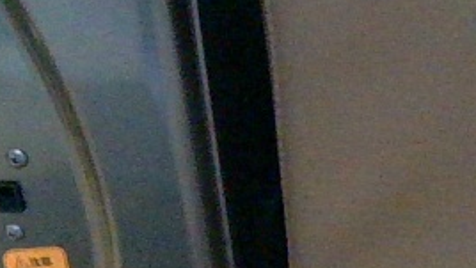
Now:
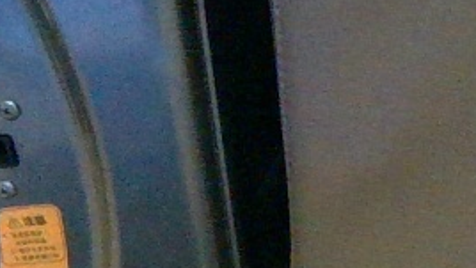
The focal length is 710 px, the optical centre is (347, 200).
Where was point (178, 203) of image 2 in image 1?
[181, 243]
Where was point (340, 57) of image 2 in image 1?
[339, 105]
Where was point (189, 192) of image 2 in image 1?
[191, 233]
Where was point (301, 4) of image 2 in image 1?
[301, 54]
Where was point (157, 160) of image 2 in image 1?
[161, 203]
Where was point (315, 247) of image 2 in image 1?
out of view
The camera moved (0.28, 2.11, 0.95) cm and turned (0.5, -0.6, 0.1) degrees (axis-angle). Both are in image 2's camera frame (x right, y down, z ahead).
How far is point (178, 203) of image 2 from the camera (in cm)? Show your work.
Same point in image 1: (181, 243)
Lens distortion: small
Corrected for the turn = (181, 243) rotated by (-0.5, 0.6, -0.1) degrees = (189, 249)
Parallax in y = 249 - 203 = 46 px
Pixels from centre = 249 - 200 = 49 px
Depth = (focal length · move down - pixels from centre · move ahead) / parallax = (710 · 2.11 - 49 · 0.95) / 46 = (1498.1 - 46.55) / 46 = 1451.55 / 46 = 31.6 cm
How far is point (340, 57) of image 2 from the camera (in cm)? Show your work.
Same point in image 1: (339, 105)
Lens distortion: small
Corrected for the turn = (339, 105) rotated by (-0.5, 0.6, -0.1) degrees = (346, 111)
Parallax in y = 111 - 57 = 54 px
Pixels from centre = 111 - 200 = -89 px
Depth = (focal length · move down - pixels from centre · move ahead) / parallax = (710 · 2.11 - (-89) · 0.95) / 54 = (1498.1 - (-84.55)) / 54 = 1582.65 / 54 = 29.3 cm
